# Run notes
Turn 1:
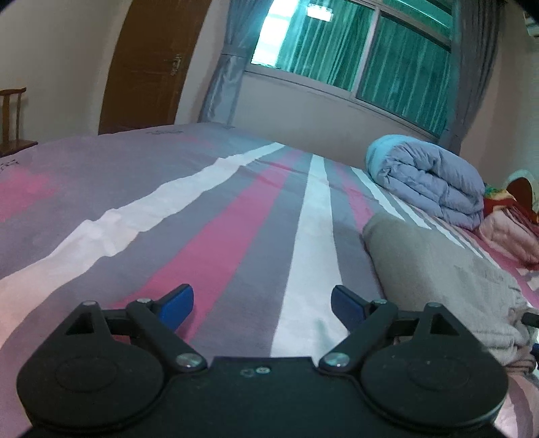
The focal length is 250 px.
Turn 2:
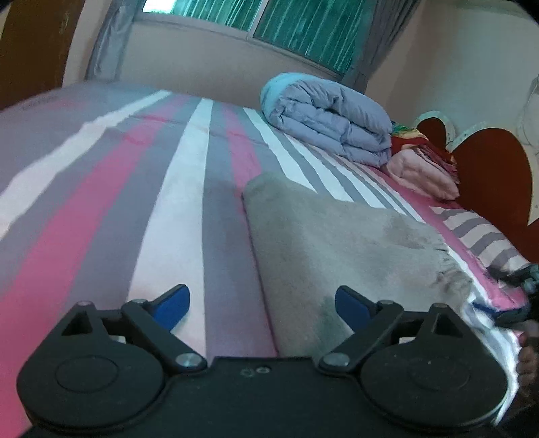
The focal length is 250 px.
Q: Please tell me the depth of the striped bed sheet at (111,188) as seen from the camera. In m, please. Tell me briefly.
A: Roughly 0.25 metres from the viewpoint.
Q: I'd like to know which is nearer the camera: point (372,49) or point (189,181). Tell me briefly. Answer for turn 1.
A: I'd say point (189,181).
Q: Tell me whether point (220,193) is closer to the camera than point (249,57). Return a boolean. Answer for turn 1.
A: true
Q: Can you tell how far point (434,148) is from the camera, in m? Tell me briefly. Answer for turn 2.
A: Estimated at 0.96 metres.
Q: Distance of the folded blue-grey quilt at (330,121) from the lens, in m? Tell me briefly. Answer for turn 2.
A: Somewhere near 0.87 metres.
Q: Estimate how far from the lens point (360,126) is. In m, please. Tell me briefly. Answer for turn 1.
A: The camera is 1.57 metres from point (360,126).
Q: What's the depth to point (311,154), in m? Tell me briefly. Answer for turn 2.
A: 0.72 metres from the camera.
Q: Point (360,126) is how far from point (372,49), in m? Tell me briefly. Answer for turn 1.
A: ~0.68 metres
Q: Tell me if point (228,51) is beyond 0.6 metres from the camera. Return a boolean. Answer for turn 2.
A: true
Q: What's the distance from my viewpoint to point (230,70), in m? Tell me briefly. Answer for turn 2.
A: Depth: 1.38 metres.
